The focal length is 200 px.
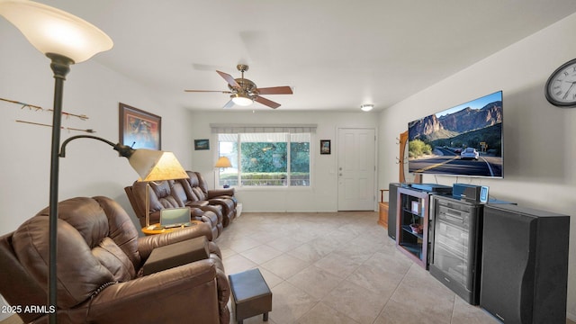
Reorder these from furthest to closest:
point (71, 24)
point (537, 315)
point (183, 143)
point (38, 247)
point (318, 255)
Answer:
point (183, 143) → point (318, 255) → point (537, 315) → point (38, 247) → point (71, 24)

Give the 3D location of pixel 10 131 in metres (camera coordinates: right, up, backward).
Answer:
(-2.22, 0.24, -1.59)

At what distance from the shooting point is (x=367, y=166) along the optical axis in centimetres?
486

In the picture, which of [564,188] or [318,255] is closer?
[564,188]

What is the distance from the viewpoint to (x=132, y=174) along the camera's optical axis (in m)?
2.92

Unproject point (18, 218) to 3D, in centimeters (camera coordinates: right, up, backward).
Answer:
(-222, -46, -164)

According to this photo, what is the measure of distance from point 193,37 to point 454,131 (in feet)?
9.60

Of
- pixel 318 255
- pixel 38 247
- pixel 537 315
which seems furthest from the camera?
pixel 318 255

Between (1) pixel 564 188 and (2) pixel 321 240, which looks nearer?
(1) pixel 564 188

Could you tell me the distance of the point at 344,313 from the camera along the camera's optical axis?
170 cm

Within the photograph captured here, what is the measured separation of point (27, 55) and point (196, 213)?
7.19 feet

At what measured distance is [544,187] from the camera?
1.76 m

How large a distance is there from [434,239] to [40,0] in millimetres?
4062

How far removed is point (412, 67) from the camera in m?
2.46

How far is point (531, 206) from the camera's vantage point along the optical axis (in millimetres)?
1860

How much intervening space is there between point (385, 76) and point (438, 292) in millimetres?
2585

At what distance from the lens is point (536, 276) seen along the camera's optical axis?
1.43m

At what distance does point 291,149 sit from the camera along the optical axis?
4.93 meters

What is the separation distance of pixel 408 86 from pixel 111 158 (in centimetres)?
435

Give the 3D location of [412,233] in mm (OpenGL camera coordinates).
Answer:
(1678, -963, -2682)

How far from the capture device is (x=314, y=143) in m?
4.83

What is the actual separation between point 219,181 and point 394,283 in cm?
403

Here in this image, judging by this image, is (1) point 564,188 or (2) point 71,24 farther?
(1) point 564,188
